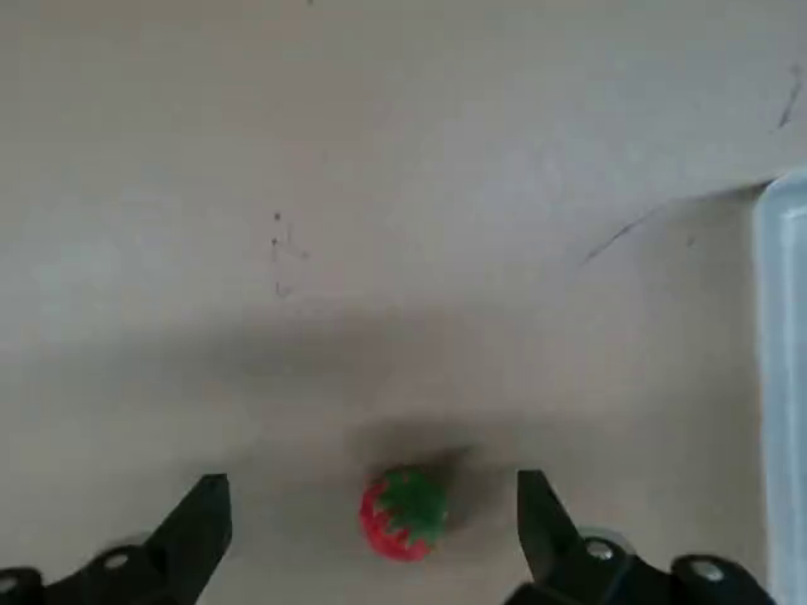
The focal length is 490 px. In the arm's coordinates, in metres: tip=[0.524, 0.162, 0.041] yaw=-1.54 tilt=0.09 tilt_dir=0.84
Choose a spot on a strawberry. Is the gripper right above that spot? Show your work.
Strawberry: at (405, 514)
Spot straight below the gripper: (389, 439)
Gap right in the picture: about 0.007 m
Gap up in the picture: about -0.021 m
Picture right, in the arm's axes = (cos(yaw), sin(yaw)) = (cos(-1.54), sin(-1.54)) = (0.031, -1.000)
Picture up, in the arm's axes = (-sin(yaw), cos(yaw)) = (1.000, 0.031)
Move = gap right * picture right + gap up * picture up = 0.007 * (0.031, -1.000) + (-0.021) * (1.000, 0.031) = (-0.021, -0.008) m
Target = tip + move = (0.524, 0.162) + (-0.021, -0.008) = (0.503, 0.154) m
Distance to move = sqrt((-0.021)^2 + (-0.008)^2) = 0.022 m
Lined up (within 0.02 m)? 0.022 >= 0.02, so no
